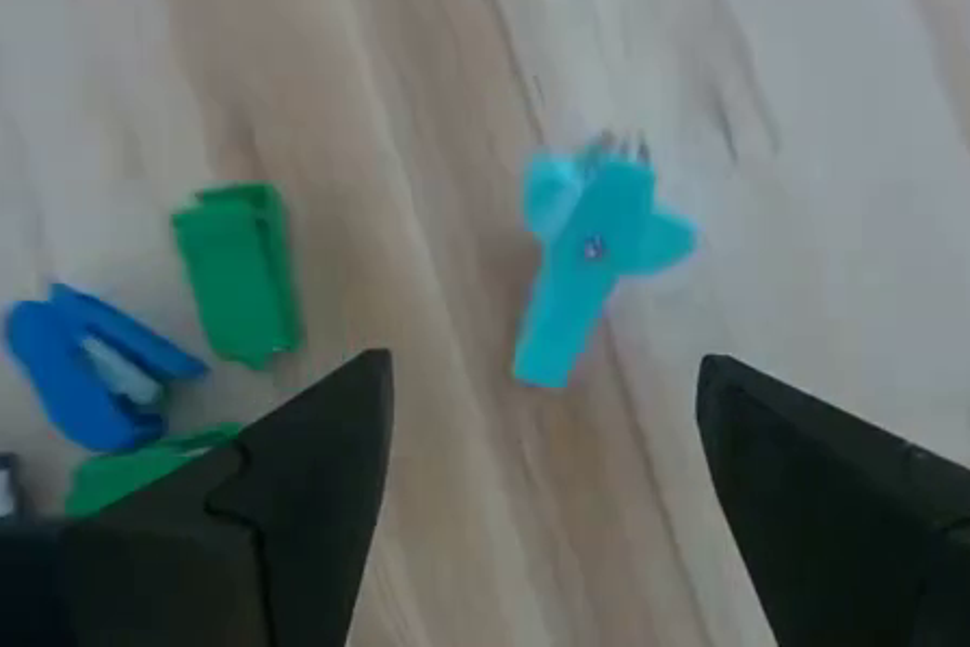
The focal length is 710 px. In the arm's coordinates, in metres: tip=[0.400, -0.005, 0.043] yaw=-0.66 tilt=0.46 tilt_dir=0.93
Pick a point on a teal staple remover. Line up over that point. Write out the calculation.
Teal staple remover: at (613, 236)
Where the gripper would land: (536, 368)
Gap right in the image ≈ 0.013 m
Gap up in the image ≈ 0.025 m
Image right, in the arm's axes = (cos(yaw), sin(yaw)) = (cos(-0.66), sin(-0.66)) = (0.790, -0.613)
Image up, in the arm's axes = (-sin(yaw), cos(yaw)) = (0.613, 0.790)
Move = gap right × image right + gap up × image up = 0.013 × (0.790, -0.613) + 0.025 × (0.613, 0.790) = (0.026, 0.012) m
Target = tip + move = (0.400, -0.005) + (0.026, 0.012) = (0.426, 0.007) m
Length of the move = √(0.026² + 0.012²) = 0.029 m
Lined up to begin with (within 0.02 m)? 0.029 ≥ 0.02, so no
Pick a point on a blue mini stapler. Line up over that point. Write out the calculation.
Blue mini stapler: at (98, 362)
Where the gripper would land: (536, 368)
Gap right in the image ≈ -0.094 m
Gap up in the image ≈ 0.000 m
Image right, in the arm's axes = (cos(yaw), sin(yaw)) = (cos(-0.66), sin(-0.66)) = (0.790, -0.613)
Image up, in the arm's axes = (-sin(yaw), cos(yaw)) = (0.613, 0.790)
Move = gap right × image right + gap up × image up = -0.094 × (0.790, -0.613) + 0.000 × (0.613, 0.790) = (-0.074, 0.058) m
Target = tip + move = (0.400, -0.005) + (-0.074, 0.058) = (0.326, 0.053) m
Length of the move = √((-0.074)² + 0.058²) = 0.094 m
Lined up to begin with (within 0.02 m)? 0.094 ≥ 0.02, so no
